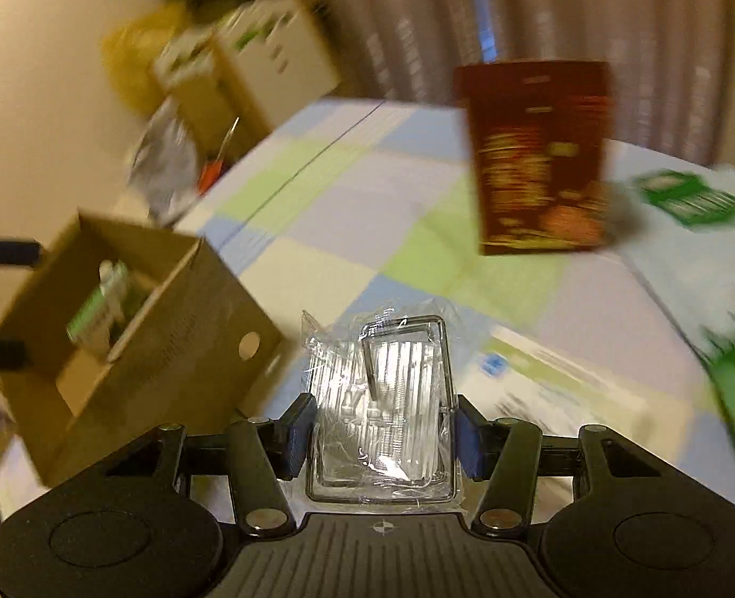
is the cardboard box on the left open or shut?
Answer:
open
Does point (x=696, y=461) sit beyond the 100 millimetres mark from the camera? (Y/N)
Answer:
Y
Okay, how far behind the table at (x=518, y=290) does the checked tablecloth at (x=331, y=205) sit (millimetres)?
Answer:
about 130 millimetres
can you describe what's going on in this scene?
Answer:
a black gripper is holding a clear, plastic-wrapped item over a table with a pastel checked cloth. a brown package stands toward the back, a cardboard box sits on the left, and some green and white packaging is on the right. there's a curtain in the background and more boxes and bags at the upper left.
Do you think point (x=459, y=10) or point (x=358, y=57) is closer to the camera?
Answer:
point (x=459, y=10)
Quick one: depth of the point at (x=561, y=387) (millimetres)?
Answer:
about 206 millimetres
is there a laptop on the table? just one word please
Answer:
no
